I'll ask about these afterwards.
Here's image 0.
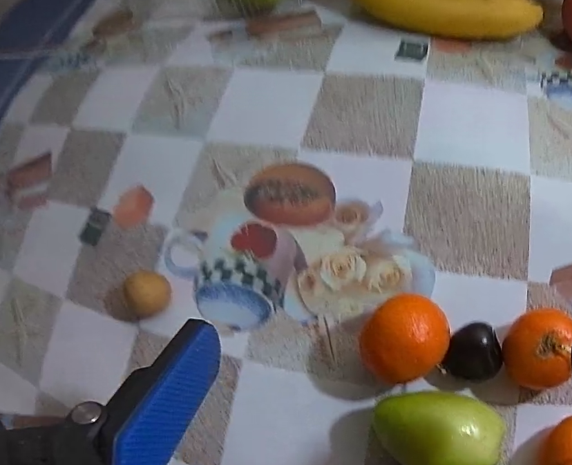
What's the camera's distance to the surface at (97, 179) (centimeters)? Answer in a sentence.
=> From the viewpoint of this photo, the surface at (97, 179) is 28.7 cm away.
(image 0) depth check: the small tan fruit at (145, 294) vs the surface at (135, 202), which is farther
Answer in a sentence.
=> Between the surface at (135, 202) and the small tan fruit at (145, 294), the one that lies farther from the camera is the surface at (135, 202).
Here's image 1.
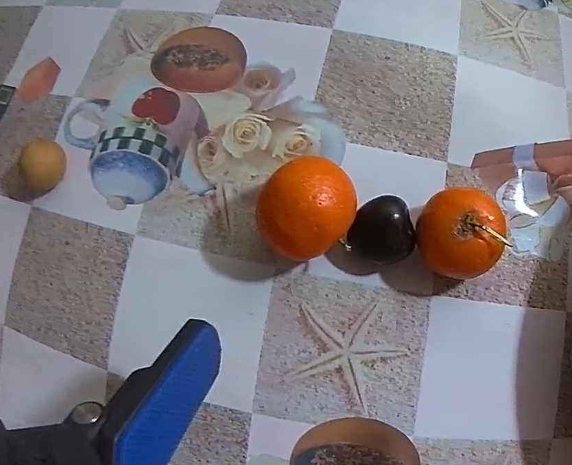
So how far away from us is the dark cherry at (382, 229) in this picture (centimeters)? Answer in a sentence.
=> The camera is separated from the dark cherry at (382, 229) by 16.1 cm.
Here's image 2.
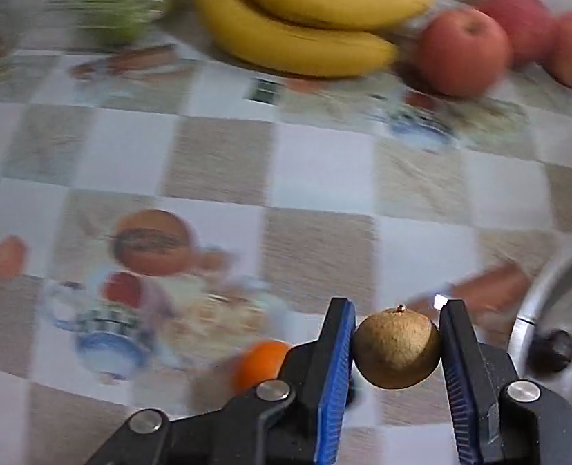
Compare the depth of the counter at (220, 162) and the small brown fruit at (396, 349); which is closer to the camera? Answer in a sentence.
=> Between the counter at (220, 162) and the small brown fruit at (396, 349), the one closer to the camera is the small brown fruit.
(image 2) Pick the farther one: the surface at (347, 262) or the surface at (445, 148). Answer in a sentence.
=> Of the surface at (347, 262) and the surface at (445, 148), the camera is farther from the surface at (445, 148).
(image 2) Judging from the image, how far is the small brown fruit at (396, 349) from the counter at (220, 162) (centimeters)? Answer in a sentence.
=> The real-world distance between the small brown fruit at (396, 349) and the counter at (220, 162) is approximately 19.7 cm.
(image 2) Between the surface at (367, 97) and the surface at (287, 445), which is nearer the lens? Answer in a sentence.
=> Between the surface at (287, 445) and the surface at (367, 97), the lens is nearest to the surface at (287, 445).
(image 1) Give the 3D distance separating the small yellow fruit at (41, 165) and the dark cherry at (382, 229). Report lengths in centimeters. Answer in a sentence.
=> The small yellow fruit at (41, 165) and the dark cherry at (382, 229) are 16.0 cm apart.
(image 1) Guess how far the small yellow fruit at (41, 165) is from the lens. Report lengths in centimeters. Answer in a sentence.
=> Seen from the camera, the small yellow fruit at (41, 165) lies at a depth of 17.8 cm.
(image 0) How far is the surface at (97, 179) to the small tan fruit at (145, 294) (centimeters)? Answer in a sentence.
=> The Euclidean distance from the surface at (97, 179) to the small tan fruit at (145, 294) measures 11.8 cm.
